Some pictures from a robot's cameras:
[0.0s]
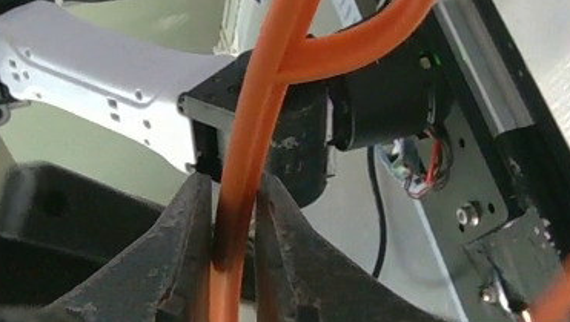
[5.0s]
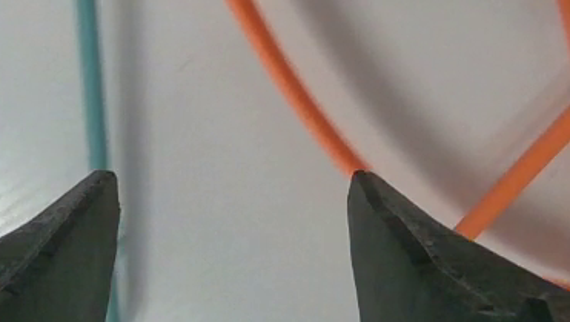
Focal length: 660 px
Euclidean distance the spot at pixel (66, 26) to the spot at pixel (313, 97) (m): 0.082
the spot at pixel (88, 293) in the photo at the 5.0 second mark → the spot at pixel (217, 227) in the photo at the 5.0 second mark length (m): 0.108
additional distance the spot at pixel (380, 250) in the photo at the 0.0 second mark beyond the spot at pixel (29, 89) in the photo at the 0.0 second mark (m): 0.100
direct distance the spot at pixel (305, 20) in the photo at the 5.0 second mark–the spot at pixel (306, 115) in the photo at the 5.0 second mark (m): 0.029
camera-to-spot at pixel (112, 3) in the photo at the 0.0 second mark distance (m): 0.793
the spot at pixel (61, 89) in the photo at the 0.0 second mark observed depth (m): 0.425
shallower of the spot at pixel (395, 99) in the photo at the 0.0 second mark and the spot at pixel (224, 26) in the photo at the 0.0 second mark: spot at pixel (395, 99) in the photo at the 0.0 second mark
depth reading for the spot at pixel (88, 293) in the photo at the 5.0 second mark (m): 0.118
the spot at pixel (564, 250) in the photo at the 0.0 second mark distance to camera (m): 0.343
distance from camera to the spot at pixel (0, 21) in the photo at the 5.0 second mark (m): 0.208
